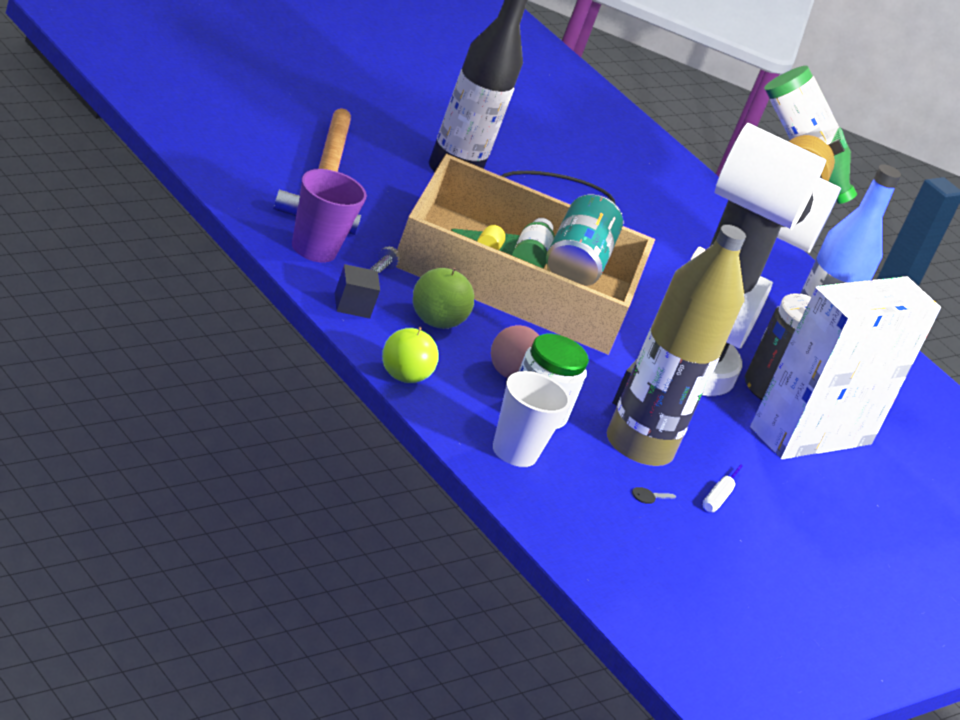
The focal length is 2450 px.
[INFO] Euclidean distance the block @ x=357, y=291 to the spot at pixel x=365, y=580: 0.8 meters.
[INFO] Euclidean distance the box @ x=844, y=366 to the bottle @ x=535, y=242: 0.4 meters.
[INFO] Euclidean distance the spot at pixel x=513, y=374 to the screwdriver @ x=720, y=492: 0.3 meters.
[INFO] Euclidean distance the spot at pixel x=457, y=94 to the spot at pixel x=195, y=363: 0.9 meters.
